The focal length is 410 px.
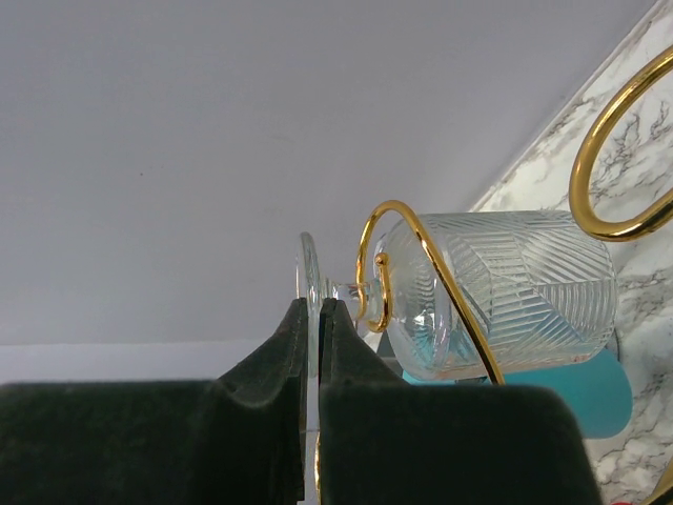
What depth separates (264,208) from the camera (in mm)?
629

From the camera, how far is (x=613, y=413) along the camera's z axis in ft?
1.068

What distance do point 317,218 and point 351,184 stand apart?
9.1cm

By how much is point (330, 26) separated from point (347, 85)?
7.0 cm

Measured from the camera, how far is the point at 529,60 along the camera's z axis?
1.487 feet

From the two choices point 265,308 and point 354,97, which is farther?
point 265,308

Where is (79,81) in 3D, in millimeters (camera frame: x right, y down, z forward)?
(-270, -181, 423)

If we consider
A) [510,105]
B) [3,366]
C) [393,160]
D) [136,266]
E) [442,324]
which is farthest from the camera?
[3,366]

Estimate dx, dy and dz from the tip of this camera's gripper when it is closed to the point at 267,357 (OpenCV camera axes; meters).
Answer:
(-0.010, 0.003, -0.058)

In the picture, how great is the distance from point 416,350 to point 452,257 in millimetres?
37

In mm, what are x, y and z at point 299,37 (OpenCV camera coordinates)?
(-40, -217, 408)

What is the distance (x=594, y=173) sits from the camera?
457 millimetres

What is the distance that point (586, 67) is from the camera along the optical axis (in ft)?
1.524

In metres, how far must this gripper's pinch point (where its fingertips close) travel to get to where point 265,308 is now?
0.790

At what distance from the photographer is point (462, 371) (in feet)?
0.505

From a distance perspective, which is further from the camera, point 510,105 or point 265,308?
point 265,308

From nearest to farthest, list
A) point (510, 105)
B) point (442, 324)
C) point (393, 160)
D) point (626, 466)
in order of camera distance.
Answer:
1. point (442, 324)
2. point (626, 466)
3. point (510, 105)
4. point (393, 160)

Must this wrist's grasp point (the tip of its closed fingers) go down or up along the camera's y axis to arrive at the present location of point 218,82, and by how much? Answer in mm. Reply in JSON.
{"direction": "up", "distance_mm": 206}

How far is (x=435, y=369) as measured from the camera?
153 mm

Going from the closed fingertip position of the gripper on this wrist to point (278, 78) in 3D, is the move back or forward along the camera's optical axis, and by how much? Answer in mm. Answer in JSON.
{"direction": "forward", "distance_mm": 296}

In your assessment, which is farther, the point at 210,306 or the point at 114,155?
the point at 210,306

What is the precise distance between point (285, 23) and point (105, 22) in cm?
16.6

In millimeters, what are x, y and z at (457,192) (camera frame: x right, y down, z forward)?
(183, -98, 639)

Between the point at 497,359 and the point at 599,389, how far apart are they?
237 mm

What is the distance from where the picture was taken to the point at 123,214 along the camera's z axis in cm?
60.1

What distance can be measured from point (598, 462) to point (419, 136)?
1.389ft

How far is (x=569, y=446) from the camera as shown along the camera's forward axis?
0.030 m
